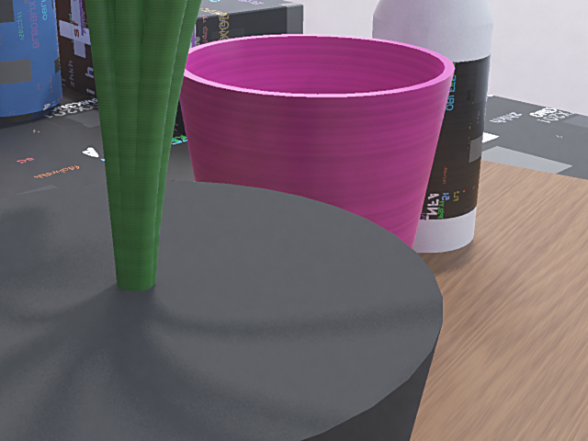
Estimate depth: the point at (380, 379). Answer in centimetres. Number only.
12.9
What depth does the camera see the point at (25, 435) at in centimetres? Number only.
11.6
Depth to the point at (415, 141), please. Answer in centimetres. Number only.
28.8
